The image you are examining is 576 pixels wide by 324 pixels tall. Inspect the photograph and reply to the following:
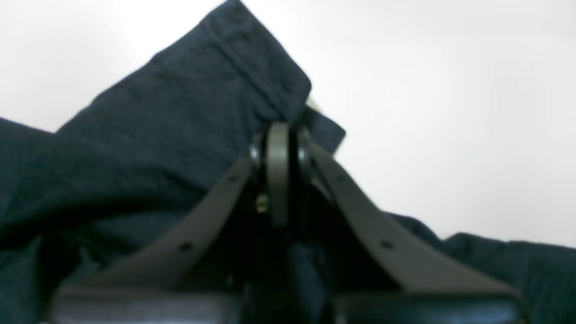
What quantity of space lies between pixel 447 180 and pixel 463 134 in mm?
25

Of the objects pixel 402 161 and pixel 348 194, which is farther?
pixel 402 161

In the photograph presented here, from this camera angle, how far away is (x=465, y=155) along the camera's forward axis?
0.414 ft

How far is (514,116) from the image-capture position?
0.126m

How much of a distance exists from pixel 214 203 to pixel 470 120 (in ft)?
0.433

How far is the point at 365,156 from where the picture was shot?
0.412 ft

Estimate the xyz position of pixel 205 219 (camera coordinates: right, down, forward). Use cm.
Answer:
(-2.2, 1.5, 6.6)

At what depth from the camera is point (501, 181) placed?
0.126 m

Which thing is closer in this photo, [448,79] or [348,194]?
[348,194]

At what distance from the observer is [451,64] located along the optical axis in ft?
0.417

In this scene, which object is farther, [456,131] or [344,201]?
[456,131]

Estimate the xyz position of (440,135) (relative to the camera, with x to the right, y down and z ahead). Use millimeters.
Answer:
(77, -14, 126)

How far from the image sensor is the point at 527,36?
127 millimetres

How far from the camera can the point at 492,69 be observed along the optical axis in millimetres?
127

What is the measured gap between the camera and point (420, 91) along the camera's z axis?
12.6 centimetres

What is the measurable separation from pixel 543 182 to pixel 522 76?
0.186ft

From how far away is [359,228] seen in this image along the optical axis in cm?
6.2

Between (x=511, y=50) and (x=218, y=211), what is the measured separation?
16.4 cm

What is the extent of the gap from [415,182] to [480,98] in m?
0.055

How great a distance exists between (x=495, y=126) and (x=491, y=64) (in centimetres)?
3.2

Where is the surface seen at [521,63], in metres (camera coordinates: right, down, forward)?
(0.121, -0.052, 0.127)
